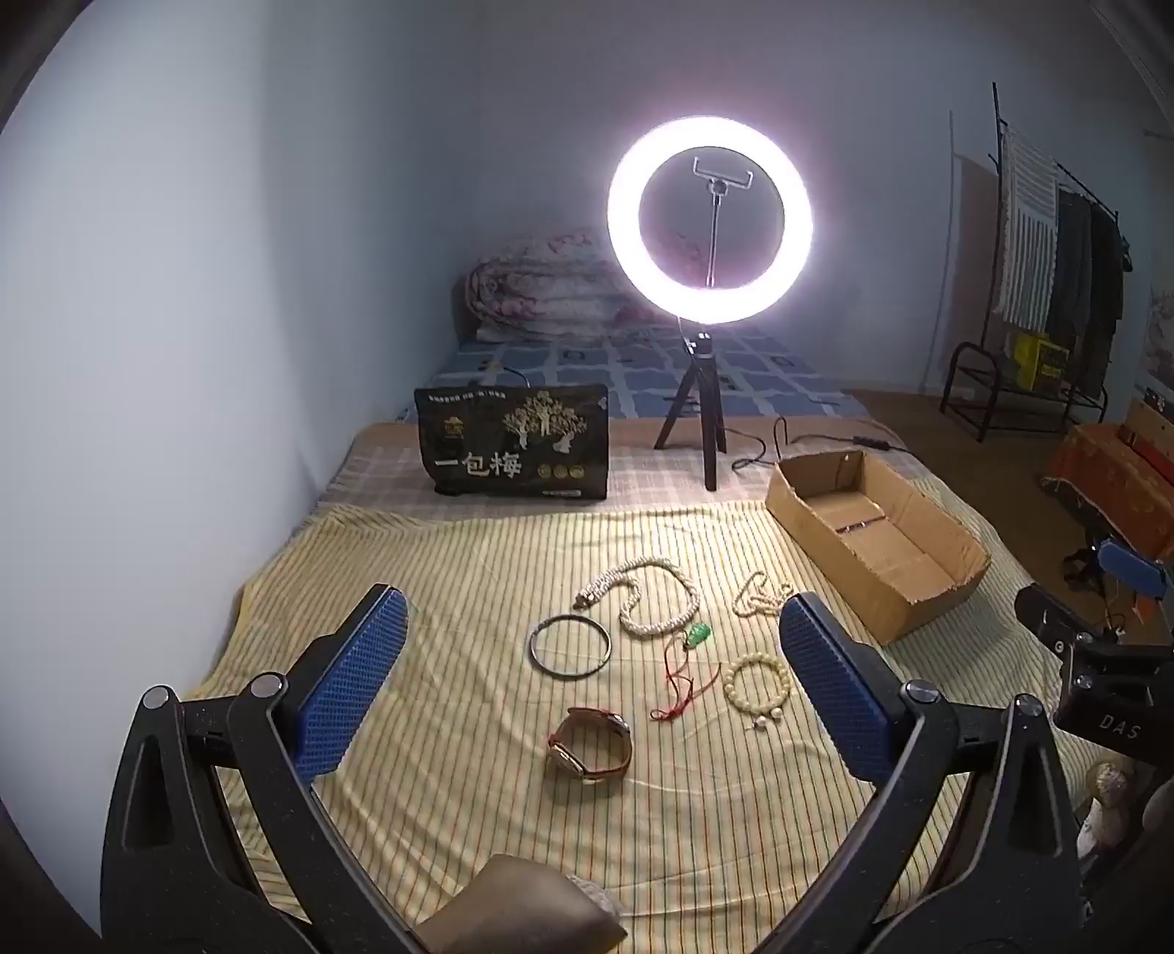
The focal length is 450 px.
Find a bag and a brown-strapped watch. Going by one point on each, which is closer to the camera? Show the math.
Bag: pixel (486, 439), depth ≈ 54.0 cm
Brown-strapped watch: pixel (605, 720), depth ≈ 29.2 cm
Comparison: 29.2 < 54.0
Closer to the camera: brown-strapped watch
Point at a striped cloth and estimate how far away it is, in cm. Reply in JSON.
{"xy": [723, 820], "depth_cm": 22.6}
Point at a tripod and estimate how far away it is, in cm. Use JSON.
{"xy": [703, 365], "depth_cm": 56.8}
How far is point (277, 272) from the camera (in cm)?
42.7
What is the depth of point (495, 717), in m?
0.304
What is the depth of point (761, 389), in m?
0.961
